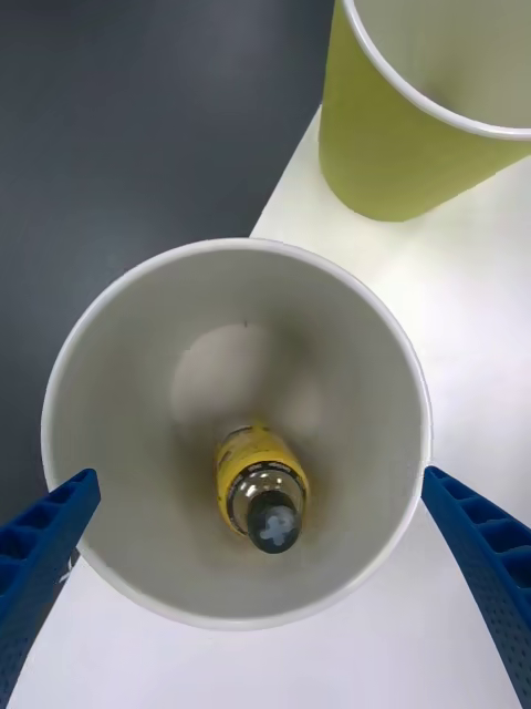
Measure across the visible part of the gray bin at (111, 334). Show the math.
True size ≈ 20.6 cm
Edges: (152, 258), (323, 606)
Apparent size = √((323 - 152)² + (606 - 258)²) = 388 px
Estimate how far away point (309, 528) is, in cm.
31.2
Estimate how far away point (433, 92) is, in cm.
43.0
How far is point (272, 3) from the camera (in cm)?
46.9
